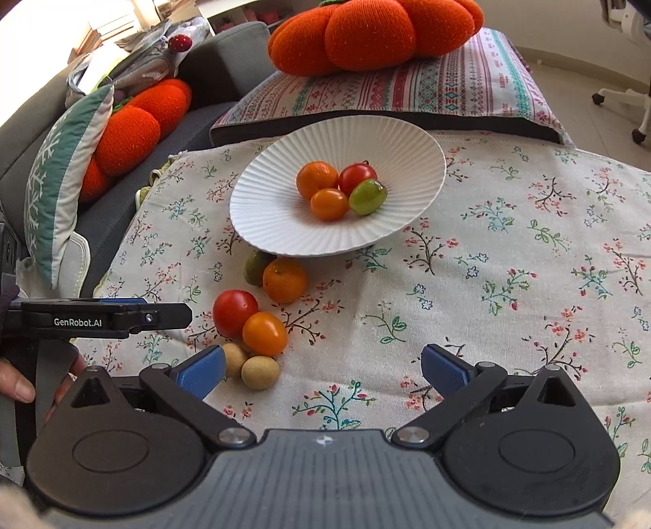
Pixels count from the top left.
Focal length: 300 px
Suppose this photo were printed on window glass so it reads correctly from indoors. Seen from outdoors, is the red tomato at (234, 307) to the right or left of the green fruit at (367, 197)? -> Right
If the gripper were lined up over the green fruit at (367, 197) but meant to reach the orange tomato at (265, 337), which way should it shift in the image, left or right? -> Left
